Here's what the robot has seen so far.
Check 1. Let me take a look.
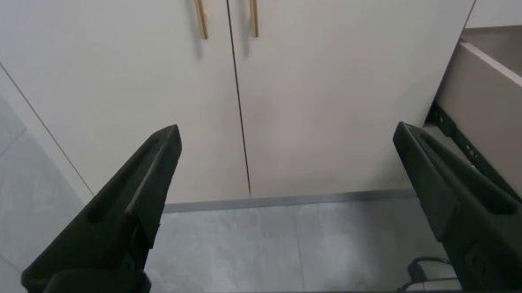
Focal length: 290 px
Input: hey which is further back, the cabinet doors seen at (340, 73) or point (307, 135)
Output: Point (307, 135) is the farther one.
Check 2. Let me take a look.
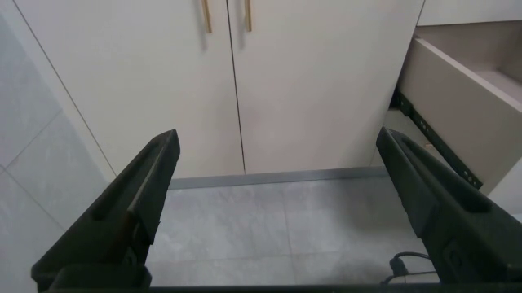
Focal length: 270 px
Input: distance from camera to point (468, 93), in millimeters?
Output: Estimated at 485 mm.
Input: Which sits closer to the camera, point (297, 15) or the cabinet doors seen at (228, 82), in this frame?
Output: Point (297, 15) is closest.
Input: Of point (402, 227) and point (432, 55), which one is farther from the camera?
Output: It would be point (402, 227).
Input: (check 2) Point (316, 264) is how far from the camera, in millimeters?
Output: Maybe 768 mm.
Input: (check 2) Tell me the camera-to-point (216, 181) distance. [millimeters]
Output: The camera is 977 mm from point (216, 181).
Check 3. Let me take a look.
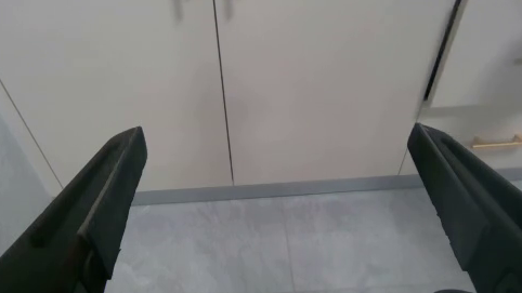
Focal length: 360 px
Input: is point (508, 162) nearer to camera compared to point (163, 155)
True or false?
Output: false
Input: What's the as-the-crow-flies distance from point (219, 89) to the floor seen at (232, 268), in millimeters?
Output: Just about 431 mm.
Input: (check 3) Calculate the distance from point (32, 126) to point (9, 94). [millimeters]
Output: Estimated: 79 mm.
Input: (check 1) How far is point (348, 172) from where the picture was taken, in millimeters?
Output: I'd say 750 mm.
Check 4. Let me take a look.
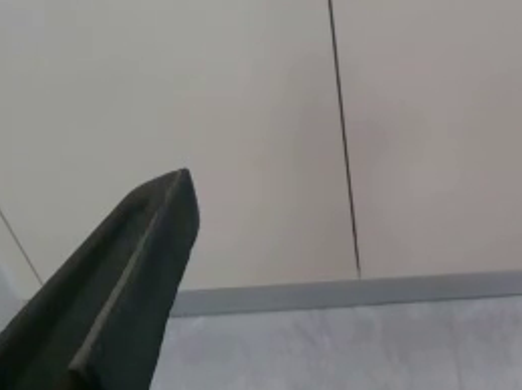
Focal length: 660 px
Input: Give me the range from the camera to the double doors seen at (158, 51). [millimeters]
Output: 671 mm, roughly.
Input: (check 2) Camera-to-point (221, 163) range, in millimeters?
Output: Roughly 836 mm from the viewpoint.
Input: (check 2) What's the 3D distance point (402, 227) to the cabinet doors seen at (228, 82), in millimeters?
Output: I get 709 mm.
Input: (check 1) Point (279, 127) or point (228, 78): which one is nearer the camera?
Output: Point (228, 78) is closer.
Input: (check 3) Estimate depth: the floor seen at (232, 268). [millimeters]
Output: Roughly 831 mm.
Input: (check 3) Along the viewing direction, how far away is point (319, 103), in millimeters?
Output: It's about 732 mm away.
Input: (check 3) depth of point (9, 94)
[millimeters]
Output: That's 641 mm.
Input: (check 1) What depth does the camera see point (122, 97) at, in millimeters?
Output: Around 550 mm.
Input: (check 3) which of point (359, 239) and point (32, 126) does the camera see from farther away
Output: Point (359, 239) is further.
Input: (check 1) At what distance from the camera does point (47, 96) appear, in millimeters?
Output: About 536 mm from the camera.
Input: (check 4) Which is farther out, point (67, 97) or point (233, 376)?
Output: It would be point (233, 376).
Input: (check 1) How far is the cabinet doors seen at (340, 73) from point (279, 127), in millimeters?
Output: The distance is about 174 mm.
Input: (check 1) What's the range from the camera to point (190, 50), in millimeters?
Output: It's 495 mm away.
